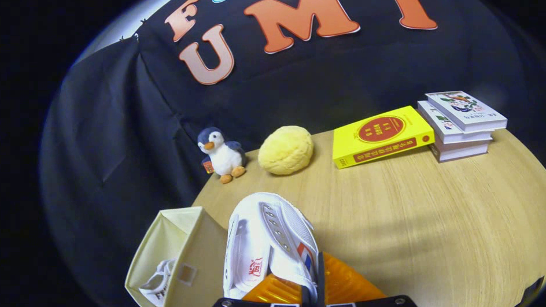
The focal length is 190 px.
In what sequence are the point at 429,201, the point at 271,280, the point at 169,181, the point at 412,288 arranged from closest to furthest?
the point at 271,280 → the point at 412,288 → the point at 429,201 → the point at 169,181

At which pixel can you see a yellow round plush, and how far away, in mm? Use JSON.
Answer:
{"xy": [286, 150], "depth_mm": 494}

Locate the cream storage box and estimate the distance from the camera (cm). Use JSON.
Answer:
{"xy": [191, 255], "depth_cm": 21.7}

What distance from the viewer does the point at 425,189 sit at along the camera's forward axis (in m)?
0.276

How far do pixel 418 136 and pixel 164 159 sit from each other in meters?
1.136

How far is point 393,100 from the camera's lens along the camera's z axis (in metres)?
0.554

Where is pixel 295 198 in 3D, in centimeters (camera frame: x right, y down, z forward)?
(5.3, 12.5, 44.4)

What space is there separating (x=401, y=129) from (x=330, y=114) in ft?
1.088

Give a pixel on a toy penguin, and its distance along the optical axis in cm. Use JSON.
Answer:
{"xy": [222, 154], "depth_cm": 65.4}

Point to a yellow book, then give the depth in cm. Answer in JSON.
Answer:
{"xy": [382, 136], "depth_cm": 41.1}

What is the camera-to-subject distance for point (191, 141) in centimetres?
104.0

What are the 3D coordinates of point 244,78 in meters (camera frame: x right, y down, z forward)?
(-0.129, -0.353, 0.729)

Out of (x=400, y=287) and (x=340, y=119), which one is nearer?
(x=400, y=287)

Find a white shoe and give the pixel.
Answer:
(269,244)

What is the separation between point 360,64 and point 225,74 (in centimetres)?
53.5

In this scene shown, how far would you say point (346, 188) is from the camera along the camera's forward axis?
0.392 m

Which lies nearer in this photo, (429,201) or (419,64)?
(429,201)

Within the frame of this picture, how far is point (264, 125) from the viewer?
84.3cm

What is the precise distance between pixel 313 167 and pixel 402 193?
10.24 inches

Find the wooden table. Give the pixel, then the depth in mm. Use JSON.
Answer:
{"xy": [428, 232], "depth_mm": 207}

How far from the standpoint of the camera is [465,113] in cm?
26.9

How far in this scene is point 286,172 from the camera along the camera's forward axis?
1.715 feet

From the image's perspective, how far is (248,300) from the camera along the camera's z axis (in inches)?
2.74
